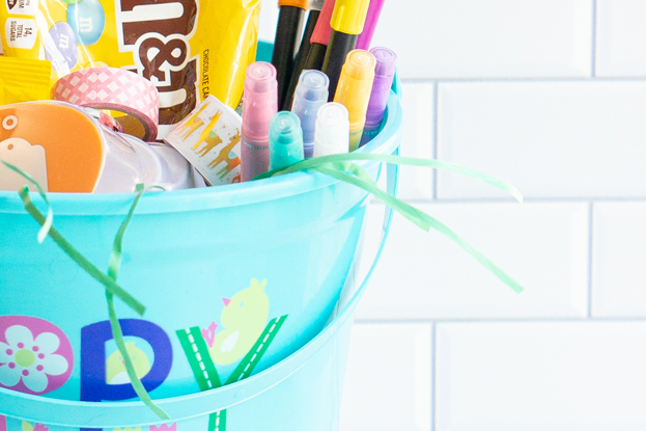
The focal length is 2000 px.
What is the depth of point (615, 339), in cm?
80.9
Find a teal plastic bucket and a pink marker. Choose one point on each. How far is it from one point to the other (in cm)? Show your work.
Teal plastic bucket: pixel (55, 429), depth ~ 60.5 cm
Pink marker: pixel (258, 118), depth ~ 62.0 cm
Gap in the image plane ~ 11.3 cm
Depth gap = 62.0 - 60.5 = 1.5 cm
Distance = sqrt(gap in the image plane**2 + depth gap**2) = sqrt(11.3**2 + 1.5**2) = 11.4 cm
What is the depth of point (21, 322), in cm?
59.8
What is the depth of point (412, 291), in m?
0.80
